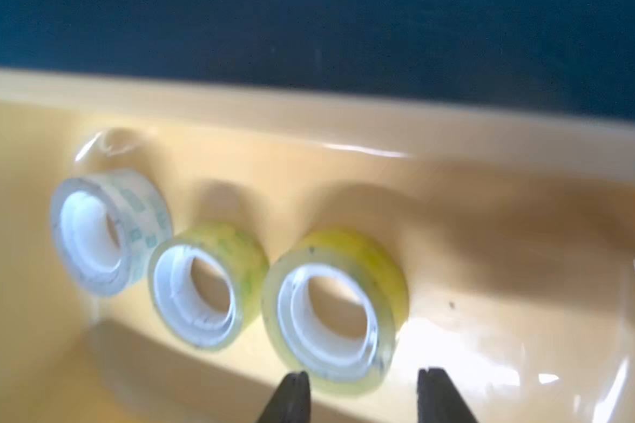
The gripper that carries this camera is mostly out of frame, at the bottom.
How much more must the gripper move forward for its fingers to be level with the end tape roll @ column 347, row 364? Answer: It's 0.017m.
